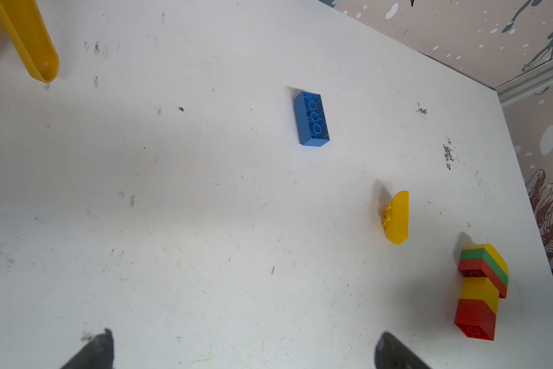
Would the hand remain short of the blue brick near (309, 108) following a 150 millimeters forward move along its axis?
yep
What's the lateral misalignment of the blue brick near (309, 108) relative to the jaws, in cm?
8.7 centimeters right
